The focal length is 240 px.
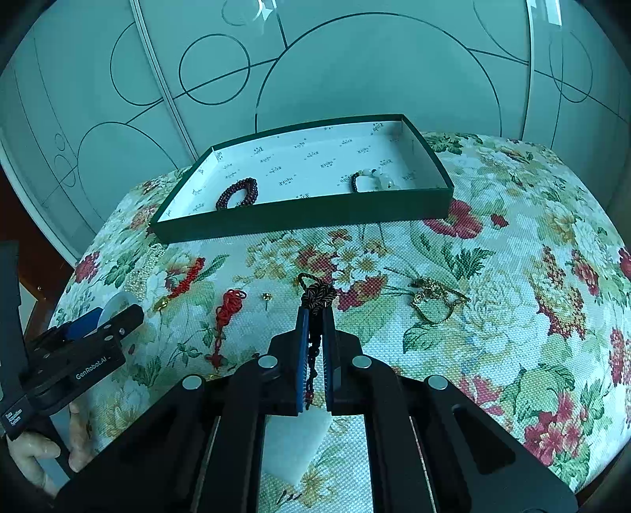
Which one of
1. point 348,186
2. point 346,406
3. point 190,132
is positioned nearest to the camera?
point 346,406

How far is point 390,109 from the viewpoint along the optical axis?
14.09 inches

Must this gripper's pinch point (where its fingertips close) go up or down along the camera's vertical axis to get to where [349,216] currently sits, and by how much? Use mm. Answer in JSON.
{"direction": "up", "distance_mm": 70}

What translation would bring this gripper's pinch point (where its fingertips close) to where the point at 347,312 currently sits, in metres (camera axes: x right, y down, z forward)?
(0.021, 0.004, 0.037)

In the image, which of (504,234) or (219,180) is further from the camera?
(219,180)

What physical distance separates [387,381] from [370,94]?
1.392ft

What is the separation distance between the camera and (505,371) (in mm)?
109

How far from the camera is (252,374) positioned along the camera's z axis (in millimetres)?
72

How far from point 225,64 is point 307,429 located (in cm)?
50.5

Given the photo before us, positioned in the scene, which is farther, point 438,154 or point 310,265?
point 438,154

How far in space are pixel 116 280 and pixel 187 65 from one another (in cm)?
39.4

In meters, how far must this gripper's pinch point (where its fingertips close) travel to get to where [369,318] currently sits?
0.05

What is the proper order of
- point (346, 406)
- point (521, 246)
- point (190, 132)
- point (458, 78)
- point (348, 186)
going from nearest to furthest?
point (346, 406), point (521, 246), point (348, 186), point (458, 78), point (190, 132)

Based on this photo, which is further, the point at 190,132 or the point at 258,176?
the point at 190,132

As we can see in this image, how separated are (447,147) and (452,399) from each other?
13.65 inches

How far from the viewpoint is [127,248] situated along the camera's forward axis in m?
0.29

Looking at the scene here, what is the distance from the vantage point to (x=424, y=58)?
0.28m

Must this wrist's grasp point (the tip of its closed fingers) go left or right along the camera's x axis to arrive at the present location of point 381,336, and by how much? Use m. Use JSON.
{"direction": "right", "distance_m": 0.042}

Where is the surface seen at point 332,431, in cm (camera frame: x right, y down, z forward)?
(1.0, 10.4, 11.5)

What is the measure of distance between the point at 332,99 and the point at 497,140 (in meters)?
0.30

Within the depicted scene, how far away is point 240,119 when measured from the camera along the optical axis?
400 mm

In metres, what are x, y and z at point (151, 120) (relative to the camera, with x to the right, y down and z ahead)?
(-0.366, -0.299, 0.389)

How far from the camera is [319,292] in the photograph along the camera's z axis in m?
0.13

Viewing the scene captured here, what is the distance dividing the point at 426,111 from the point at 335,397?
0.45 meters

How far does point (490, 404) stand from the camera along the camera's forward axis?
9.9 centimetres

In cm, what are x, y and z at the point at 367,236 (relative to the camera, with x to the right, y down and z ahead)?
(4.6, -1.5, 21.1)

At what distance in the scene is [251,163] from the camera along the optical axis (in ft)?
1.17
